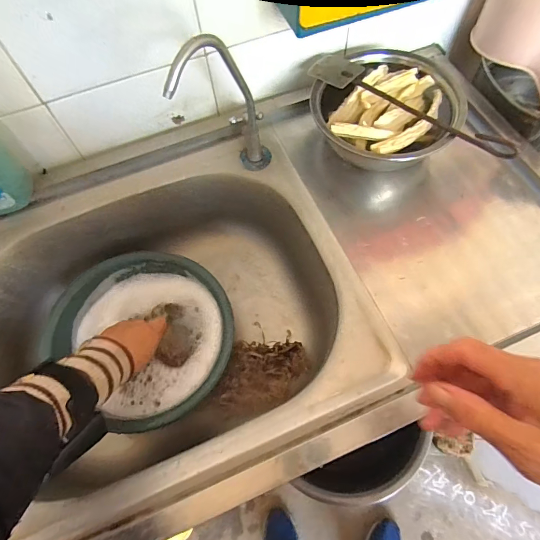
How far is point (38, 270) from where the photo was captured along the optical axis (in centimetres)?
50.9

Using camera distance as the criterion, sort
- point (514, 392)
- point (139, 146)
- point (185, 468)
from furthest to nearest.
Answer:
point (139, 146) > point (185, 468) > point (514, 392)

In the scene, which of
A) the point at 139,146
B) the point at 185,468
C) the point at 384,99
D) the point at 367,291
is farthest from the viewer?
the point at 139,146

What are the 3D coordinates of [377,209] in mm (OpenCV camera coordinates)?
(138, -77, 475)

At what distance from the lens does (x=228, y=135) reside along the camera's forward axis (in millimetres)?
514

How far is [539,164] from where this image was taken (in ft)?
1.54

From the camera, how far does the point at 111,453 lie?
485 millimetres

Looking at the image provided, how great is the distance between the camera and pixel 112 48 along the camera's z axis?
1.332ft

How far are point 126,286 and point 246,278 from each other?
181 millimetres

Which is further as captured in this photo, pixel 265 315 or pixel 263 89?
pixel 265 315

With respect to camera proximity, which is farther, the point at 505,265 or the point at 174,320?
the point at 174,320

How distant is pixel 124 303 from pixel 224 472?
0.29 metres

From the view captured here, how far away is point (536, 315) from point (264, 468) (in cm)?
32.6

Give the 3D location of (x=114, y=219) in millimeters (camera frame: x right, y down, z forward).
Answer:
(-222, -73, 529)

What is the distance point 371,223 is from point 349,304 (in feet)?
0.35

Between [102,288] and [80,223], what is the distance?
9.7 centimetres

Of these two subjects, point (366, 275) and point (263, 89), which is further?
point (263, 89)

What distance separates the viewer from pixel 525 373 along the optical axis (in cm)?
20.4

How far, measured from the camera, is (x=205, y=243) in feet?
1.99

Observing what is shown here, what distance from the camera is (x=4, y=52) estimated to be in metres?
0.37

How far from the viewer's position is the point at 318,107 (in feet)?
1.47

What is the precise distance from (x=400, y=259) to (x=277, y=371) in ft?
0.72

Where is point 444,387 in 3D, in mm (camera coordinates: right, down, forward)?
(106, 71, 225)
